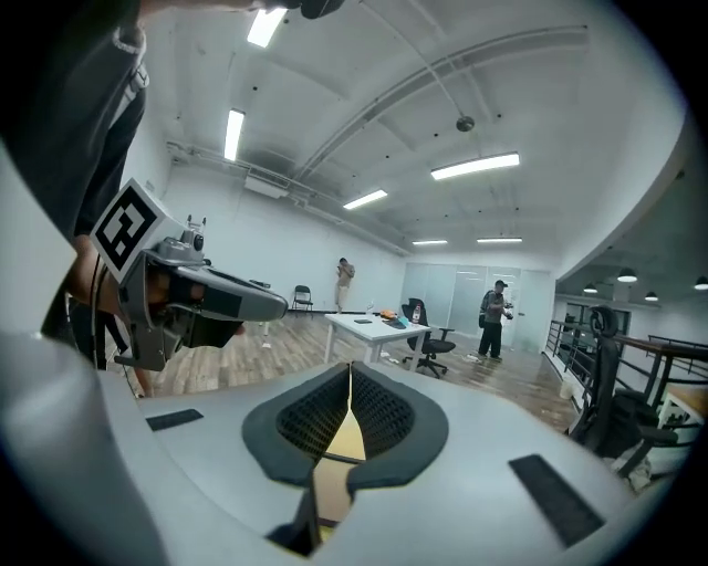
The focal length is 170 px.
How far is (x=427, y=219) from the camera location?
212.93 inches

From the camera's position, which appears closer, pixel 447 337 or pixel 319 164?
pixel 319 164

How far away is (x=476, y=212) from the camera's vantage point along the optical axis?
13.263 ft

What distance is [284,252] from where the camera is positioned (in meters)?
4.20

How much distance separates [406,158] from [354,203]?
145.8 centimetres

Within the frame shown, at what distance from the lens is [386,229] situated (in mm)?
5892

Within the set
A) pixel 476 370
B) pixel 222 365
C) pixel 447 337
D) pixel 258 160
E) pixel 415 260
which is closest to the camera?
pixel 222 365

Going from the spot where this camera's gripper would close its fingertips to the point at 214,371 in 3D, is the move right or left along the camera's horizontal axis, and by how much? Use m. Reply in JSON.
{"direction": "left", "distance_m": 1.347}

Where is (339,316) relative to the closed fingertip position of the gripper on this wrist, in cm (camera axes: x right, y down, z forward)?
(-10.4, 29.3, 143.9)

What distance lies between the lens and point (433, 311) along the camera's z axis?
584.2 centimetres

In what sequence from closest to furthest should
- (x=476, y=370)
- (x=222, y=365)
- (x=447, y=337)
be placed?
(x=222, y=365) → (x=476, y=370) → (x=447, y=337)

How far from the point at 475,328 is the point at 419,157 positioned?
16.957 ft

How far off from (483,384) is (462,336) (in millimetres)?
3406

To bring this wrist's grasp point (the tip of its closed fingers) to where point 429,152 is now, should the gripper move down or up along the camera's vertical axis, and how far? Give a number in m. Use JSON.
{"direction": "up", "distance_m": 2.428}

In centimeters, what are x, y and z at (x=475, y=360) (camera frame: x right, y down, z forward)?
(244.5, 159.8, 266.1)

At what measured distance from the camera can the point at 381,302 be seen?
656.1 cm

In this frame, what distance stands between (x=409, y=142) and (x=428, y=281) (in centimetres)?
500.8

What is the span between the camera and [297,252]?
440.1 cm

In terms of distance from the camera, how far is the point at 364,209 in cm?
537.4

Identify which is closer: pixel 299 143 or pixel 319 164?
pixel 299 143

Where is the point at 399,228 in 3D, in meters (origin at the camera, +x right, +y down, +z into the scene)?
(1.951, -2.062, 6.361)

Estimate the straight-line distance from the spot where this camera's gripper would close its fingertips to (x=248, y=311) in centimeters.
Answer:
9.4

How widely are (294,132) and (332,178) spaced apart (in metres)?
1.74

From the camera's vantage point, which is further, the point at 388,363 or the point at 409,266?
the point at 409,266

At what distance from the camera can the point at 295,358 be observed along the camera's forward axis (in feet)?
6.64

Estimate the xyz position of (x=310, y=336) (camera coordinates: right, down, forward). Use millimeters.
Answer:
(-746, 1044, 2942)

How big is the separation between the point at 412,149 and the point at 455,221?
130.00 inches
